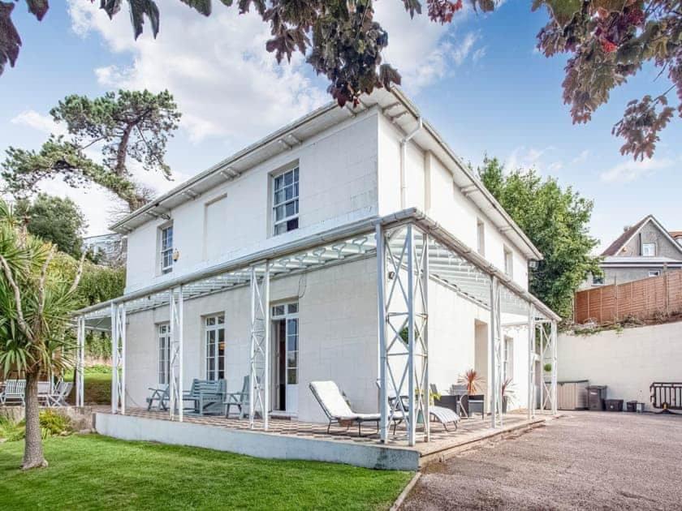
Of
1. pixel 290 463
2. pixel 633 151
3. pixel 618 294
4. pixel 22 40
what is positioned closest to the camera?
pixel 22 40

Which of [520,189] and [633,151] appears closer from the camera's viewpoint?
[633,151]

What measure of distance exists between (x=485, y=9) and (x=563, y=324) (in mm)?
22094

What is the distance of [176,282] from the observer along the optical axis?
1109 centimetres

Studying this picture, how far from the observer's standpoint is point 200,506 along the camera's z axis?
18.7 feet

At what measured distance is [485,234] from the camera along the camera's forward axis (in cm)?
1638

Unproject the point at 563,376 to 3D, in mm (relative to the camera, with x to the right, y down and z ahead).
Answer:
(8723, 4768, 21156)

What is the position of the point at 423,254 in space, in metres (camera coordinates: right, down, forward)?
(1.17, -0.02, 7.64)

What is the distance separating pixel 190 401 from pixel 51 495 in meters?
7.57

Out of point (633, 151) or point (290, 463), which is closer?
point (633, 151)

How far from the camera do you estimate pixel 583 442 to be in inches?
365

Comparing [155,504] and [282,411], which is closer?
[155,504]

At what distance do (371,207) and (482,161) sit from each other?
21540mm

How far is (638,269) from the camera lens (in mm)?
32844

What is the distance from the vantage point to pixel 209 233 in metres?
14.7

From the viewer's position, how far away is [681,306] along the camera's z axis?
60.8 feet

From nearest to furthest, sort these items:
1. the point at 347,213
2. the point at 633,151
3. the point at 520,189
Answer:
the point at 633,151
the point at 347,213
the point at 520,189

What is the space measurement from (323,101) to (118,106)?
21070 mm

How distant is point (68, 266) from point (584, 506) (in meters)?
22.6

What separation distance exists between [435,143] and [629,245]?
29.0 metres

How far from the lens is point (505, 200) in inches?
1079

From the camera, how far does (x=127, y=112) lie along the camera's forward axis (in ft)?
94.3

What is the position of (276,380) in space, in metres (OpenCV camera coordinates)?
(-1.44, 2.79, 11.98)
